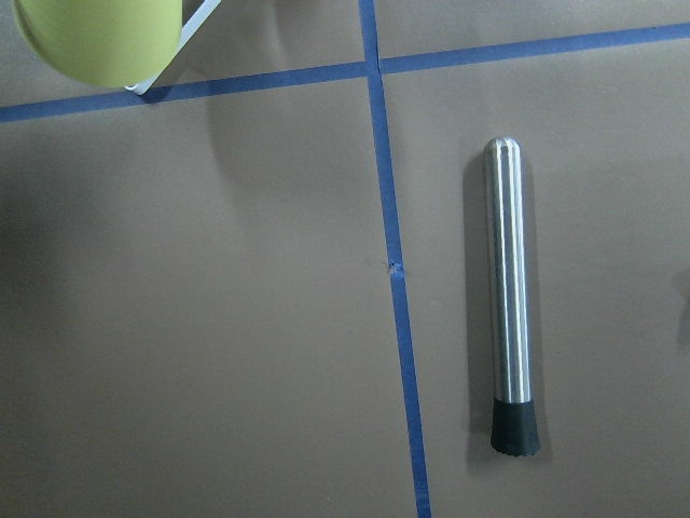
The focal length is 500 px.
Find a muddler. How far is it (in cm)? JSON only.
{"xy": [509, 291], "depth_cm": 32.9}
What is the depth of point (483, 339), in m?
0.349
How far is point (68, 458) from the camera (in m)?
0.354
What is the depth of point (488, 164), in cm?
32.7
